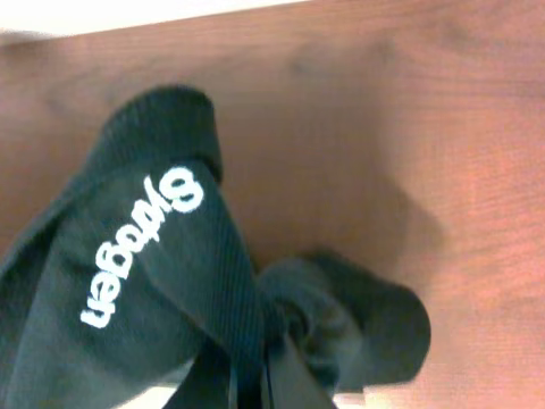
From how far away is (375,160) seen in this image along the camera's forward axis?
410 millimetres

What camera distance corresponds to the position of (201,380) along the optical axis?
6.5 centimetres

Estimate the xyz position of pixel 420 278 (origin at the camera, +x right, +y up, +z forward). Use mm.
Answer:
(152, -77, 391)

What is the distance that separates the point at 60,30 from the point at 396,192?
1.565ft

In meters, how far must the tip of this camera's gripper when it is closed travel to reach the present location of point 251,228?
0.329

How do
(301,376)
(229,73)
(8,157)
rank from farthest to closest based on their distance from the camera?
(8,157), (229,73), (301,376)

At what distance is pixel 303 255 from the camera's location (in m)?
0.410

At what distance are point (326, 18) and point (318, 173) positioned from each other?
0.183m

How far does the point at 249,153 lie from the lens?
0.432m

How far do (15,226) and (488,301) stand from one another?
0.574m

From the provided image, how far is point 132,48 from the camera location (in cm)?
47.0

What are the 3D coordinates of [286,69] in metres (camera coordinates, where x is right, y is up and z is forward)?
(0.016, 0.159, 0.435)

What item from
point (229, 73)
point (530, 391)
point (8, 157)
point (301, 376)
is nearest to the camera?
point (301, 376)

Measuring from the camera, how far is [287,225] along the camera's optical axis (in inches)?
16.42

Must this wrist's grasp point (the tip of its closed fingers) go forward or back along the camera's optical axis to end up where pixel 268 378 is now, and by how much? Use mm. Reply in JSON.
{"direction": "back", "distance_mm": 27}

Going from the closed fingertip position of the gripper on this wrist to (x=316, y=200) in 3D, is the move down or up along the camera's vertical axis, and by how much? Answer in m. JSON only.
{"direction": "up", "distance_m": 0.039}

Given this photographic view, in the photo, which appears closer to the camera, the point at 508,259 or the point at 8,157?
the point at 508,259

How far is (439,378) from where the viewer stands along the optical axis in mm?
379

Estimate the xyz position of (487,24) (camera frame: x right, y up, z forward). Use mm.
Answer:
(229, 192, 405)

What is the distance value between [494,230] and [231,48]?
0.356 m

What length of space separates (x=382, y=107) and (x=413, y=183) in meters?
0.090

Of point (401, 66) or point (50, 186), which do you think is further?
point (50, 186)

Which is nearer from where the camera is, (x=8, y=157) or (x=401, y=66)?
(x=401, y=66)

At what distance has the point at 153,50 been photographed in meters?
0.465

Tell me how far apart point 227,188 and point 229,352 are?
362mm

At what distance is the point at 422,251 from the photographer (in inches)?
15.46

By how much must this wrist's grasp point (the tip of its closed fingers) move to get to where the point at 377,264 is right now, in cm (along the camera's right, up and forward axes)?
(11.7, -2.9, 30.4)
